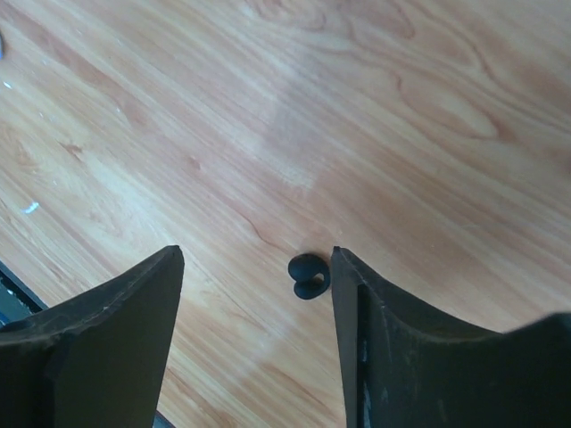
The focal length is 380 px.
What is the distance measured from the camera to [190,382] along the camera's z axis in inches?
12.58

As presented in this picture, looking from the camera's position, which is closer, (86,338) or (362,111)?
(86,338)

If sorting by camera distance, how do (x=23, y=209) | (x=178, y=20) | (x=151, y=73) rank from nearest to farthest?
(x=178, y=20) → (x=151, y=73) → (x=23, y=209)

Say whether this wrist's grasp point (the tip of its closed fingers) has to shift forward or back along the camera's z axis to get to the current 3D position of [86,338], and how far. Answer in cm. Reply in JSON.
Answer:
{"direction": "back", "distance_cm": 7.6}

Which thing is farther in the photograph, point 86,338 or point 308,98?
point 308,98

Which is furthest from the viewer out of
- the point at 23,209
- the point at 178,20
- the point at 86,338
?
the point at 23,209

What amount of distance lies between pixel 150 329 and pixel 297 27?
0.140 meters

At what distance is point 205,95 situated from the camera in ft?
0.674

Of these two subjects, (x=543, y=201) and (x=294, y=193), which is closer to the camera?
(x=543, y=201)

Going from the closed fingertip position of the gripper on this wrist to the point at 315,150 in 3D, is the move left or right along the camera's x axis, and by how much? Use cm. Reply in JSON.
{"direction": "right", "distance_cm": 2.8}

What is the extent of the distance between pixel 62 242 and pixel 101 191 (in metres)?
0.087

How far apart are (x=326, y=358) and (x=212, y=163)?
5.48 inches

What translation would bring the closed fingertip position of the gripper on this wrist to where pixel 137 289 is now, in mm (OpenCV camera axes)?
(-26, 3, -48)

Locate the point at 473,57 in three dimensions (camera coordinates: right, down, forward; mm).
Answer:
(71, -60, 148)

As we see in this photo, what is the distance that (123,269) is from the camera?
0.300 meters

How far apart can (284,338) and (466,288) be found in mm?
118

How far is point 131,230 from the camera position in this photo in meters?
0.277

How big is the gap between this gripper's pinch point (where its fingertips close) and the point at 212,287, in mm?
123

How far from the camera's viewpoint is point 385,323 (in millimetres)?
77

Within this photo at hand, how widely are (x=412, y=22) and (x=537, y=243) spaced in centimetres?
10.4

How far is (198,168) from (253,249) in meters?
0.059

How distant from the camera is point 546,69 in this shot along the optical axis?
0.140m

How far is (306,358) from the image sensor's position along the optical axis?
248 millimetres

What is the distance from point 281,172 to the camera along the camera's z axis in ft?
0.668

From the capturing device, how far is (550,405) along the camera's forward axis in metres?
0.037

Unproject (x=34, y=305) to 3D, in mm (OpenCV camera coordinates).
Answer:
(-275, 100, 403)

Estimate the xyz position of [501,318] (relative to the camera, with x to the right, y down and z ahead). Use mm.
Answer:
(101, 49, 183)
